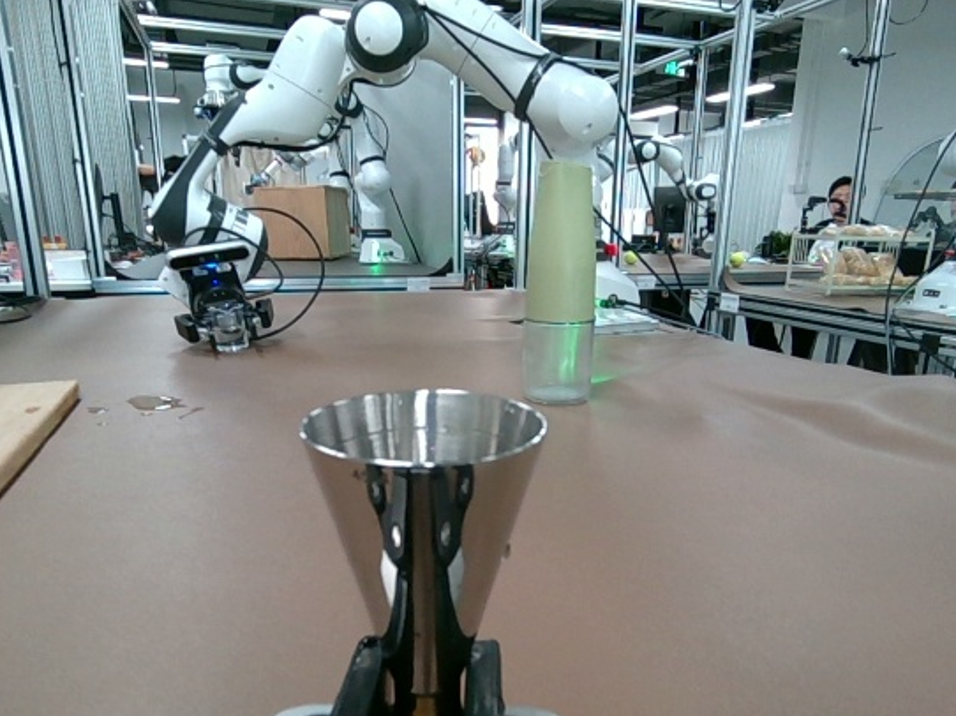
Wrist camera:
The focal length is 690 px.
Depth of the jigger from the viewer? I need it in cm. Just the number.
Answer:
11.9
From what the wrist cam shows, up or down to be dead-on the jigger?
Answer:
up
